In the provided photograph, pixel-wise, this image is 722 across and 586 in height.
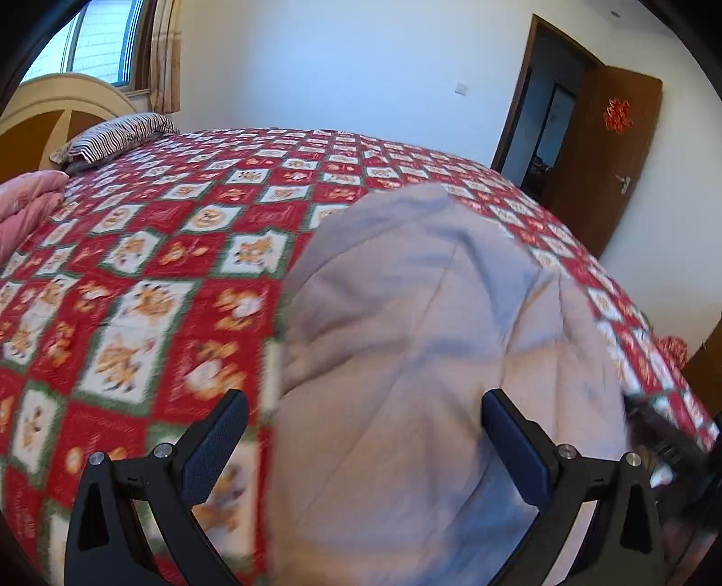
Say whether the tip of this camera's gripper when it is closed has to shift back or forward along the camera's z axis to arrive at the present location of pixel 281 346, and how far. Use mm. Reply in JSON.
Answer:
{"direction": "forward", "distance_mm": 81}

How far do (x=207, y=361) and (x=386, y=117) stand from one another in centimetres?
205.5

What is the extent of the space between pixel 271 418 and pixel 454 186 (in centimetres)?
68.6

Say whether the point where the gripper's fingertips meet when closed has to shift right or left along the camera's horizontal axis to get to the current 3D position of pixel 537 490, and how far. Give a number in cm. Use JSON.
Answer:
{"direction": "right", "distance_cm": 4.9}

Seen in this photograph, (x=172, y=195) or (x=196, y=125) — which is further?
(x=196, y=125)

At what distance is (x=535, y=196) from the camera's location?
3148 mm

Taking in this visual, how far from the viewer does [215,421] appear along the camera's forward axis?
0.078 m

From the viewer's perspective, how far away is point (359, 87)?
1473mm

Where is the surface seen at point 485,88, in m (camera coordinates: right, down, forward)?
(0.925, -1.687, 1.451)

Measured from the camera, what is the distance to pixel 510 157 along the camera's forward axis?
3.170m

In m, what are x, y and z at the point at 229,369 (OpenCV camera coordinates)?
(-0.101, 0.045, 0.190)

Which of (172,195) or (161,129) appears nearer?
(172,195)

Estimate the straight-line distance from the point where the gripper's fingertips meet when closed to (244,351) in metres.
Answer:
0.119

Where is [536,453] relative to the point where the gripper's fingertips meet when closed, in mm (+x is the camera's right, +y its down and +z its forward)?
(50, 7, -69)

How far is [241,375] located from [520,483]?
0.187 m

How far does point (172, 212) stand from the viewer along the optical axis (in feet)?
1.083

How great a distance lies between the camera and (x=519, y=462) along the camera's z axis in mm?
68

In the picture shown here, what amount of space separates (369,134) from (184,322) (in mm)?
1995

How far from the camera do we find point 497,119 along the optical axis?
1629mm

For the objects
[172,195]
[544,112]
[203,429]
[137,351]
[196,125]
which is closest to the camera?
[203,429]

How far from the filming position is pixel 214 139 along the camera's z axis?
77.4cm

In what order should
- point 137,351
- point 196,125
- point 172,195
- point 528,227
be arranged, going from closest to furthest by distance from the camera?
point 137,351, point 172,195, point 528,227, point 196,125

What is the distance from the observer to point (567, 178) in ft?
6.035

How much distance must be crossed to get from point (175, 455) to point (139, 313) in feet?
0.727

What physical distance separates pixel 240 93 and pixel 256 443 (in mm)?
2167

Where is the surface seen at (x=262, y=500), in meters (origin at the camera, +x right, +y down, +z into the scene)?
(-0.060, 0.113, 0.129)

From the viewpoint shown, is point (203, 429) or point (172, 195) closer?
point (203, 429)
